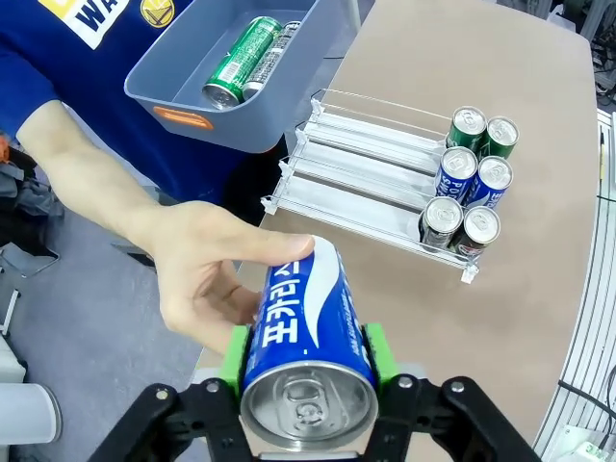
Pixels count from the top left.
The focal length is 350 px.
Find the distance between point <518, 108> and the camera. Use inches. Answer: 23.1 in
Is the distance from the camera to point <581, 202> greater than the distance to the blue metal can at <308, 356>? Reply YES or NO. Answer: YES
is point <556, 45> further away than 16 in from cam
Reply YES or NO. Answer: YES
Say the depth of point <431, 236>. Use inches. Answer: 18.2 in
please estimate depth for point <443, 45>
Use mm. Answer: 669 mm
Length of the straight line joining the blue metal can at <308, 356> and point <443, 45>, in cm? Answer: 79.3 cm
